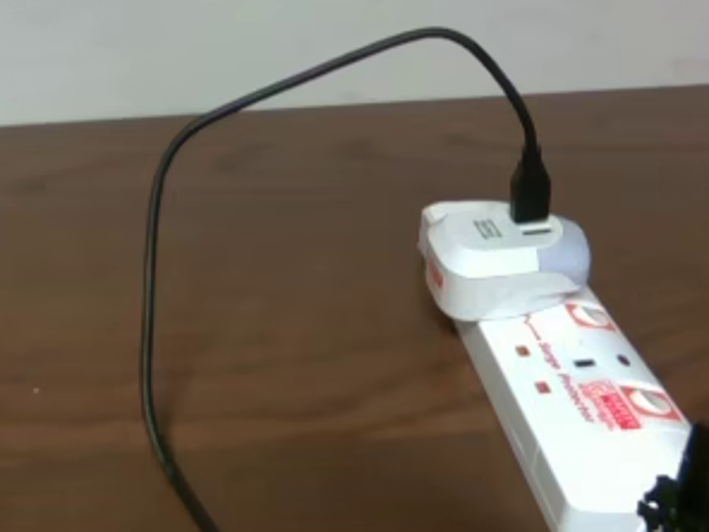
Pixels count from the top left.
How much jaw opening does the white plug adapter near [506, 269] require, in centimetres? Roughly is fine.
About 5cm
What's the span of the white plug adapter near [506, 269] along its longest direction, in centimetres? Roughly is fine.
About 7cm
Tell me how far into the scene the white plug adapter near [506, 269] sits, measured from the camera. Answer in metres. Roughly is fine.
About 0.34m
